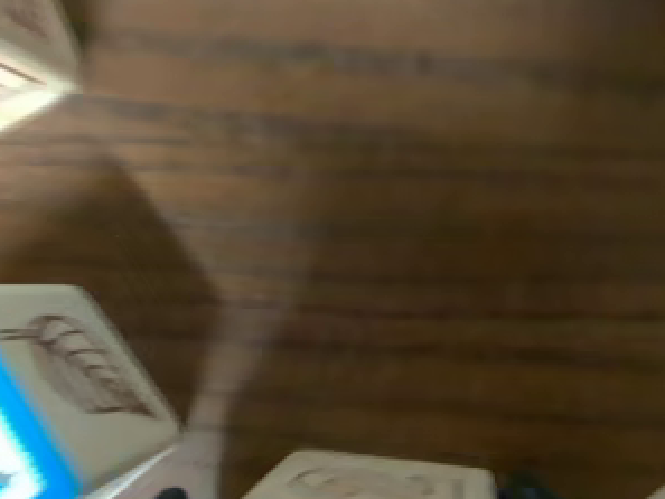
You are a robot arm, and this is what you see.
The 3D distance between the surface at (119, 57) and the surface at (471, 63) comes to 5 cm.
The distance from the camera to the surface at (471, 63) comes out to 10 cm.
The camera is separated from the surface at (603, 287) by 10 cm.
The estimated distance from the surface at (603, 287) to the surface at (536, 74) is 3 cm.
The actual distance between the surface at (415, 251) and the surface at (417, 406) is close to 2 cm.
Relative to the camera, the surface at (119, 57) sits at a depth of 11 cm.
